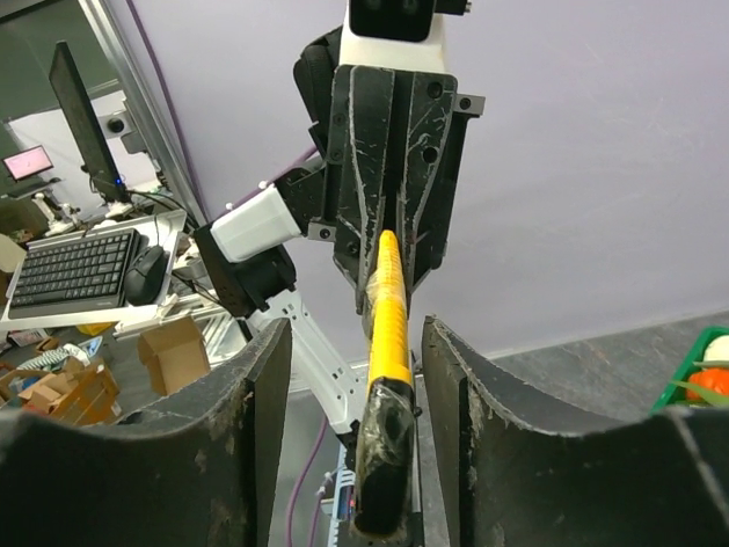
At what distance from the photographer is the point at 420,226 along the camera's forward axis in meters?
0.24

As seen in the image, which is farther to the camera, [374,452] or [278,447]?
[278,447]

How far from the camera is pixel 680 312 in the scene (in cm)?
81.4

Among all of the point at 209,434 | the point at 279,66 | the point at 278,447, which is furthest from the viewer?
the point at 279,66

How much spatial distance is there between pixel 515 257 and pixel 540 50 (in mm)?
340

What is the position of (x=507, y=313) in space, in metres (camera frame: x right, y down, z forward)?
(0.275, 0.077, 0.875)

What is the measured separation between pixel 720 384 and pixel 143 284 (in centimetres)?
81.1

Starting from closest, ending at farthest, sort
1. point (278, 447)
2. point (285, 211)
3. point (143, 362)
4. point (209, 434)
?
1. point (209, 434)
2. point (278, 447)
3. point (285, 211)
4. point (143, 362)

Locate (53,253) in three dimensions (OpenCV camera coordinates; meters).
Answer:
(-0.584, -0.038, 0.842)

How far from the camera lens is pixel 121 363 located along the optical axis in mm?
2778

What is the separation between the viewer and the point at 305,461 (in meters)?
0.75

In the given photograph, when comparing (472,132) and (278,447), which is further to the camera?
(472,132)

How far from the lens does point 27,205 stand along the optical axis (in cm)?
363.0

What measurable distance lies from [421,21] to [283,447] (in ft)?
2.42

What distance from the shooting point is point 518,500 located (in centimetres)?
6.1

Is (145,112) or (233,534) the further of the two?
(145,112)

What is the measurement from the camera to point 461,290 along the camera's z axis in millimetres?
858

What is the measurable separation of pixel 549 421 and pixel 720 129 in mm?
857

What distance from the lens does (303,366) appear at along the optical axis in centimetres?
56.2

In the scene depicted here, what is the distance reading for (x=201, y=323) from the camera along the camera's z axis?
4.383 ft

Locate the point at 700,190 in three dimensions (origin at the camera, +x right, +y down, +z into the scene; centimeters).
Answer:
(55.8, -13.7, 74.5)

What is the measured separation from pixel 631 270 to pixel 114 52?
93.7cm
